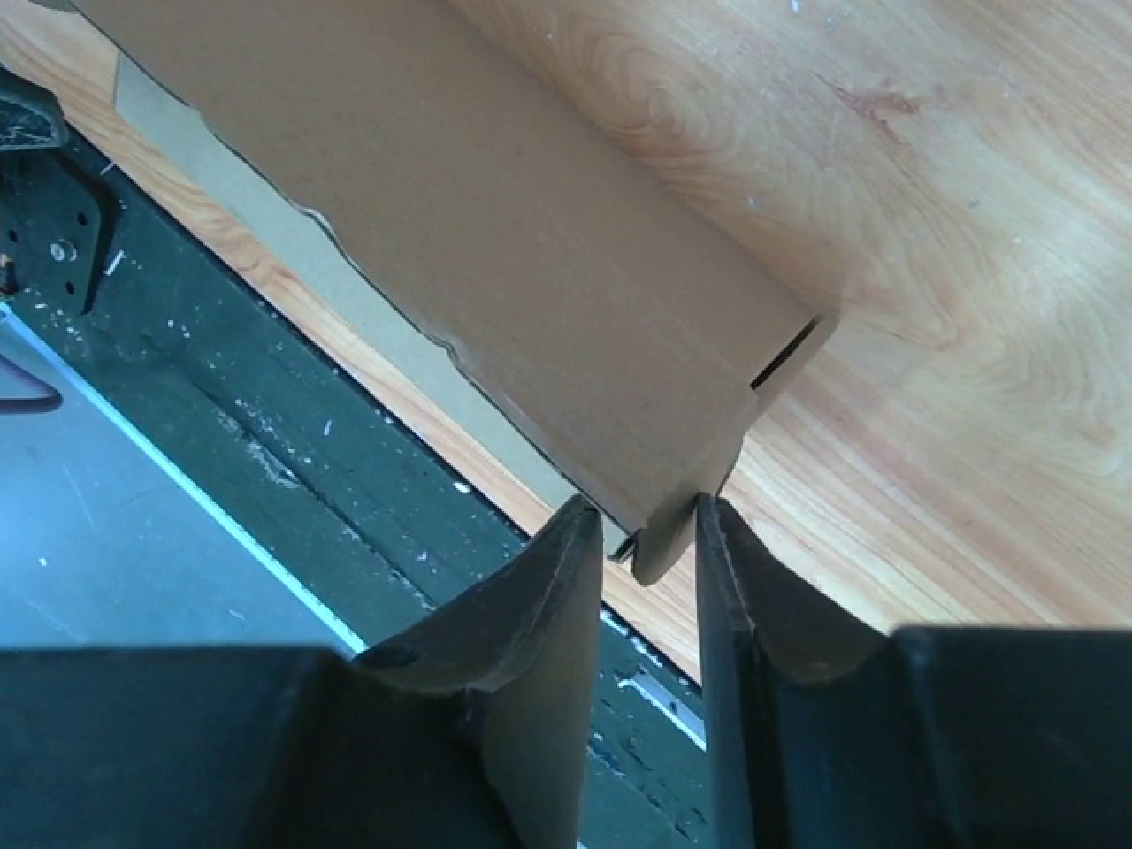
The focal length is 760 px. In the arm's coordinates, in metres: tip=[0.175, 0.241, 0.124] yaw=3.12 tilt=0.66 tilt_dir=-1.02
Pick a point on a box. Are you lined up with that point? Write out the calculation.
Box: pixel (625, 335)
Going straight down, the gripper lands at: (767, 369)
Error right in the picture ≈ -0.008 m
Error up in the picture ≈ 0.030 m
Picture right, in the arm's axes = (cos(yaw), sin(yaw)) = (cos(3.12), sin(3.12)) = (-1.000, 0.022)
Picture up, in the arm's axes = (-sin(yaw), cos(yaw)) = (-0.022, -1.000)
Move = error right * picture right + error up * picture up = -0.008 * (-1.000, 0.022) + 0.030 * (-0.022, -1.000) = (0.007, -0.030) m
Goal = tip + move = (0.175, 0.241) + (0.007, -0.030) = (0.182, 0.211) m
Distance to move = sqrt(0.007^2 + (-0.030)^2) = 0.031 m
Lined up (within 0.02 m)? 0.031 >= 0.02, so no
